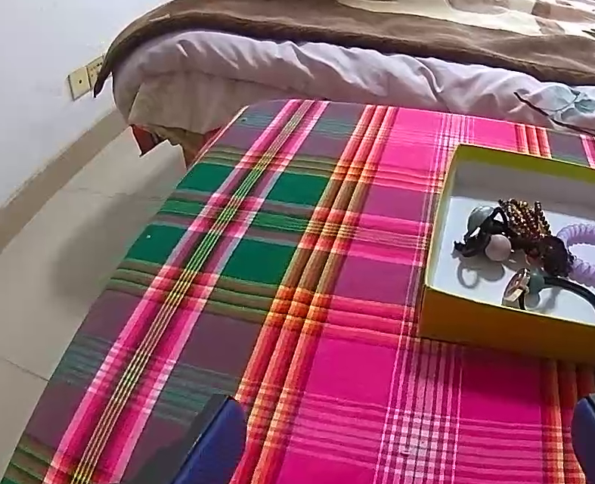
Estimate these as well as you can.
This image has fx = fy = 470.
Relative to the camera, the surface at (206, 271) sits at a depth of 27 centimeters.
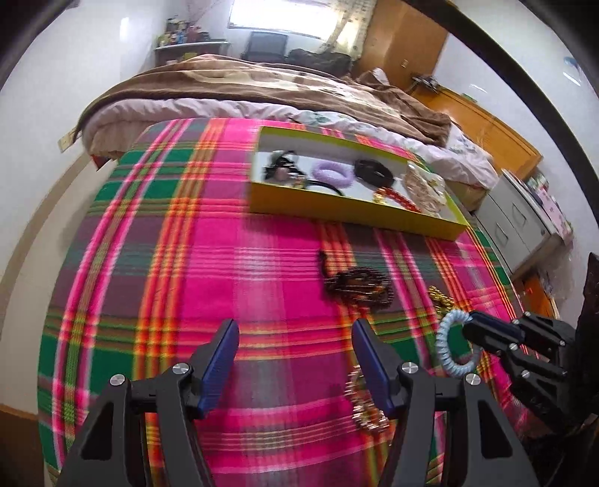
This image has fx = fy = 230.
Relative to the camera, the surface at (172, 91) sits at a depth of 49 centimeters.
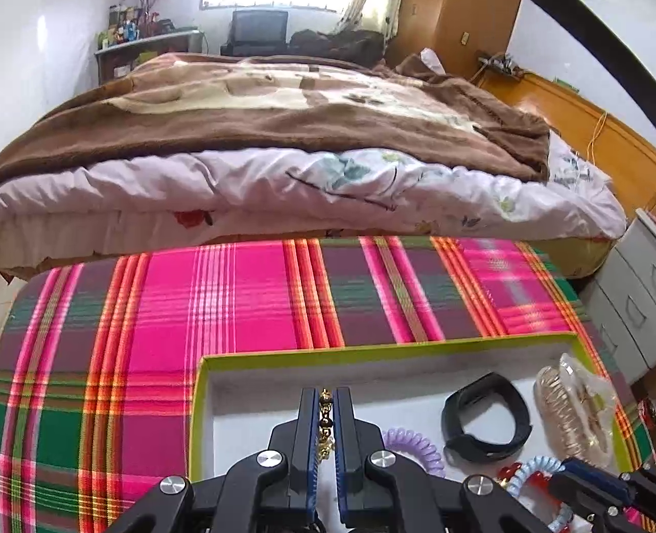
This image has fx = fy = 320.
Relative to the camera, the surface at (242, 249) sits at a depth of 25 centimeters.
